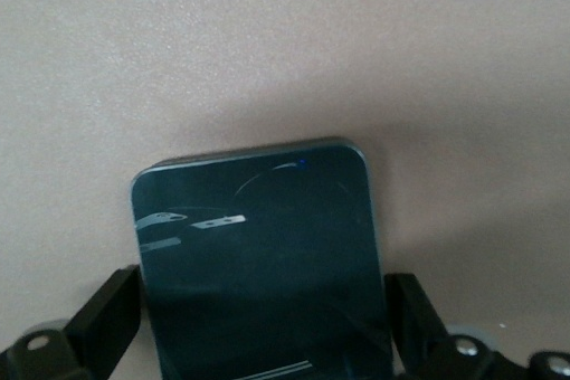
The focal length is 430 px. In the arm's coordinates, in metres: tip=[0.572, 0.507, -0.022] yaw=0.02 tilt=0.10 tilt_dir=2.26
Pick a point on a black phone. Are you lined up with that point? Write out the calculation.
Black phone: pixel (255, 247)
Where the gripper would land: (268, 283)
Error right in the image ≈ 0.000 m
Error up in the image ≈ 0.024 m
Image right, in the arm's axes = (cos(yaw), sin(yaw)) = (cos(0.02), sin(0.02)) = (1.000, 0.020)
Image up, in the arm's axes = (-sin(yaw), cos(yaw)) = (-0.020, 1.000)
Move = error right × image right + error up × image up = 0.000 × (1.000, 0.020) + 0.024 × (-0.020, 1.000) = (0.000, 0.024) m
Goal = tip + move = (0.572, 0.507) + (0.000, 0.024) = (0.572, 0.531) m
Distance to move = √(0.000² + 0.024²) = 0.024 m
Lined up (within 0.02 m)? 0.024 ≥ 0.02, so no
